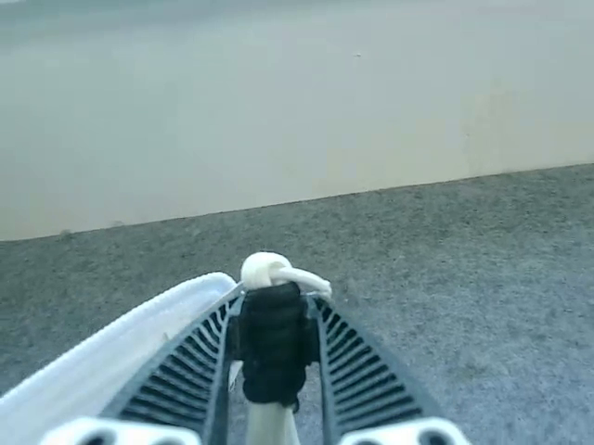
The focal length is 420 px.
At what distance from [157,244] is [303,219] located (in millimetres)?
145

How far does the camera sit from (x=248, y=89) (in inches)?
16.47

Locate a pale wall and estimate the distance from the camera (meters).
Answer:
[277, 102], 0.431 meters

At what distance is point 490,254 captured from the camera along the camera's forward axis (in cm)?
34.4

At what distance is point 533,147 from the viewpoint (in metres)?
0.477

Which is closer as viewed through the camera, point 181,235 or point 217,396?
point 217,396

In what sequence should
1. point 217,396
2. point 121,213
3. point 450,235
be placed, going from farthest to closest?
point 121,213
point 450,235
point 217,396

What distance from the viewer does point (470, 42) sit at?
0.397m

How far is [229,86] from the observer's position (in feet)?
1.355

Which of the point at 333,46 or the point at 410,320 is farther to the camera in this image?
the point at 333,46

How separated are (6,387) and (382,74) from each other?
42.3cm

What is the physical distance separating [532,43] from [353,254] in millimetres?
261

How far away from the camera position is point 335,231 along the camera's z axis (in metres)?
0.390

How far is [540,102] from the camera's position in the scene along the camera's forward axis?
0.437 meters

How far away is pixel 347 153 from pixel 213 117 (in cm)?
15.3

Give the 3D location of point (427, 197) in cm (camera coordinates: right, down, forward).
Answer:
(11.7, -2.5, 40.9)

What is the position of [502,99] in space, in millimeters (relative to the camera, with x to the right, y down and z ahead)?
(200, -127, 432)

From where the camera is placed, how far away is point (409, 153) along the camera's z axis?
1.583ft
